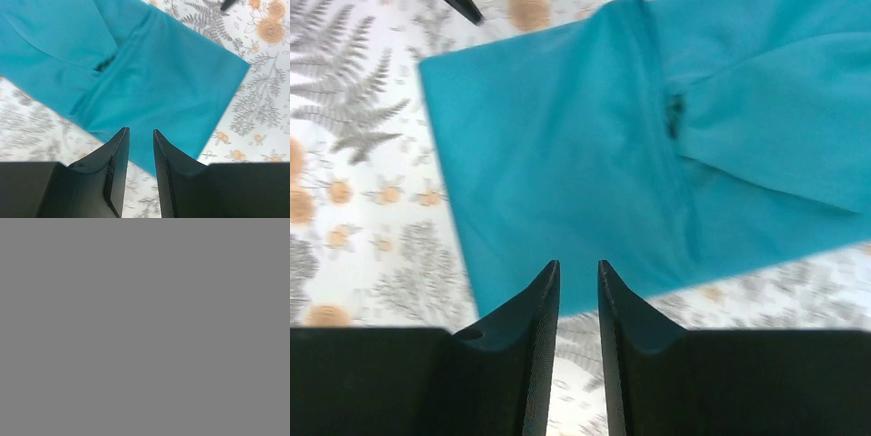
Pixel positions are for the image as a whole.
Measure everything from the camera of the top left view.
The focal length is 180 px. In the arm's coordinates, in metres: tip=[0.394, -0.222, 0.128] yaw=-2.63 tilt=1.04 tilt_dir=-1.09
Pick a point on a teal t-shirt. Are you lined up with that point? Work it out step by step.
Teal t-shirt: at (172, 81)
Spot straight below the gripper: (136, 135)
Offset right in the image ≈ 0.053 m
Offset up in the image ≈ 0.079 m
Image right, in the arm's axes = (cos(yaw), sin(yaw)) = (cos(-2.63), sin(-2.63)) = (-0.872, -0.490)
Image up, in the arm's axes = (-sin(yaw), cos(yaw)) = (0.490, -0.872)
Move = offset right × image right + offset up × image up = 0.053 × (-0.872, -0.490) + 0.079 × (0.490, -0.872) = (-0.008, -0.095) m
Goal = tip + move = (0.394, -0.222) + (-0.008, -0.095) = (0.386, -0.317) m
Distance to move = √((-0.008)² + (-0.095)²) = 0.095 m
Lined up (within 0.02 m)? 0.095 ≥ 0.02, so no
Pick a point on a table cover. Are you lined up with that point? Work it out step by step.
Table cover: at (262, 90)
Spot straight below the gripper: (136, 135)
Offset right in the image ≈ 0.198 m
Offset up in the image ≈ 0.070 m
Image right, in the arm's axes = (cos(yaw), sin(yaw)) = (cos(-2.63), sin(-2.63)) = (-0.872, -0.490)
Image up, in the arm's axes = (-sin(yaw), cos(yaw)) = (0.490, -0.872)
Move = offset right × image right + offset up × image up = 0.198 × (-0.872, -0.490) + 0.070 × (0.490, -0.872) = (-0.138, -0.158) m
Goal = tip + move = (0.394, -0.222) + (-0.138, -0.158) = (0.256, -0.380) m
Distance to move = √((-0.138)² + (-0.158)²) = 0.210 m
Lined up (within 0.02 m)? 0.210 ≥ 0.02, so no
